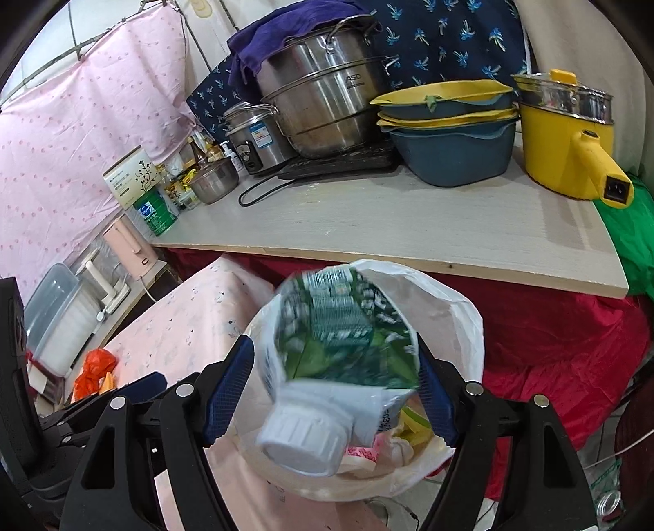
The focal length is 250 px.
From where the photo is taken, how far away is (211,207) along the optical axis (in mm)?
768

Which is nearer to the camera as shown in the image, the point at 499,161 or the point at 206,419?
the point at 206,419

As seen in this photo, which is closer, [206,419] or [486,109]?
[206,419]

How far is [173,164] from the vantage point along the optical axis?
3.414 ft

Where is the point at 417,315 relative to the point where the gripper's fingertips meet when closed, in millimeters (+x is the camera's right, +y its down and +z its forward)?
(101, 10, 147)

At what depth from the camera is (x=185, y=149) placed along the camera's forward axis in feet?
3.529

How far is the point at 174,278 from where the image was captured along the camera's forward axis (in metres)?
0.795

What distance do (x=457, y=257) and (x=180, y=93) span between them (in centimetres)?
144.1

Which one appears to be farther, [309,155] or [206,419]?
[309,155]

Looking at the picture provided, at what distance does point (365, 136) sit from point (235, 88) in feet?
1.071

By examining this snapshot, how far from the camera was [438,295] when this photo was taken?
0.213 metres

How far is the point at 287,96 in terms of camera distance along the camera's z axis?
0.397 meters

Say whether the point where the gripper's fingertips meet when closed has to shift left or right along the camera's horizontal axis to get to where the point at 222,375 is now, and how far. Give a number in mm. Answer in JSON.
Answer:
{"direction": "left", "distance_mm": 41}

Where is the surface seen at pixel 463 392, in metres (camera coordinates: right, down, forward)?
(0.046, 0.040, 0.070)

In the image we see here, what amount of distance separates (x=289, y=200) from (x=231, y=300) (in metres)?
0.238

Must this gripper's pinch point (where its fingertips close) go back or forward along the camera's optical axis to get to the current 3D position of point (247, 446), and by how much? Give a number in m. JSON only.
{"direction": "forward", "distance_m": 0.048}

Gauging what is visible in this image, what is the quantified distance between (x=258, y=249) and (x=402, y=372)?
355mm

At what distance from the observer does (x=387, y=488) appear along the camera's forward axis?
11.9 cm

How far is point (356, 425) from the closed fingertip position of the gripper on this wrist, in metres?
0.052

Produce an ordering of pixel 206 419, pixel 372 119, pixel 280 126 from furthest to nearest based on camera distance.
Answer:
pixel 280 126, pixel 372 119, pixel 206 419

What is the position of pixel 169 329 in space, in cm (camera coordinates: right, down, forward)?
(-29.2, 9.9, 39.1)

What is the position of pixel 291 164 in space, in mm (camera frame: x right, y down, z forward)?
(-89, -261, 559)

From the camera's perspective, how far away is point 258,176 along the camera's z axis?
0.777m

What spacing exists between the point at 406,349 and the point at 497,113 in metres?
0.317

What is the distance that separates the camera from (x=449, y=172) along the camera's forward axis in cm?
30.9

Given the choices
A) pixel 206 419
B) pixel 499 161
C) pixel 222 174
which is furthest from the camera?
pixel 222 174

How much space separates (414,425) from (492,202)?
0.976ft
